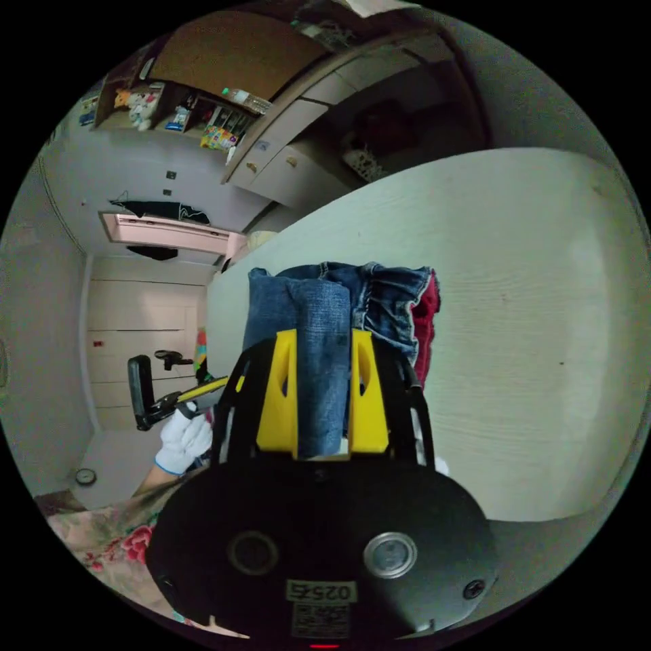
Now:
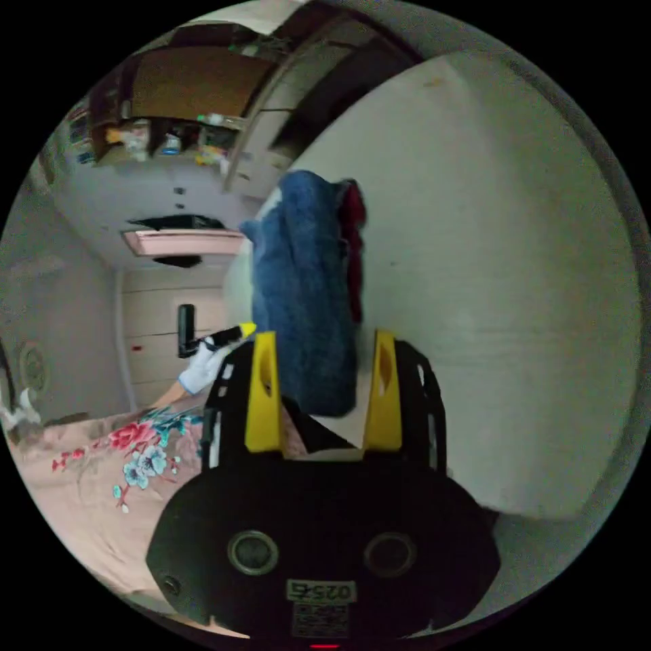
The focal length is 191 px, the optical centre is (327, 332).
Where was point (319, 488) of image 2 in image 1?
on the gripper
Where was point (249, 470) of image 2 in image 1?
on the gripper
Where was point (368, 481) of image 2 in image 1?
on the gripper
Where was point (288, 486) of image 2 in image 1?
on the gripper
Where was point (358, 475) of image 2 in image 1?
on the gripper
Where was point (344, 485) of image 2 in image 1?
on the gripper
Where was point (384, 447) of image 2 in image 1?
on the gripper
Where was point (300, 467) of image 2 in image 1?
on the gripper
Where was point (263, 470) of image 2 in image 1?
on the gripper
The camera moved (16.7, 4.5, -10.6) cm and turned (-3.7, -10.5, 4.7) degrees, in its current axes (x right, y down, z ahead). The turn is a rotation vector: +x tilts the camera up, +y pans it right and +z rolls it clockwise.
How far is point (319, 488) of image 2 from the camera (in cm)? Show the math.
Same point in image 1: it moves with the camera, so can't triangulate
Depth by eye ≈ 4.2 cm
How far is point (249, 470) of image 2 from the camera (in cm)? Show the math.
Same point in image 1: it moves with the camera, so can't triangulate
Depth by eye ≈ 4.6 cm
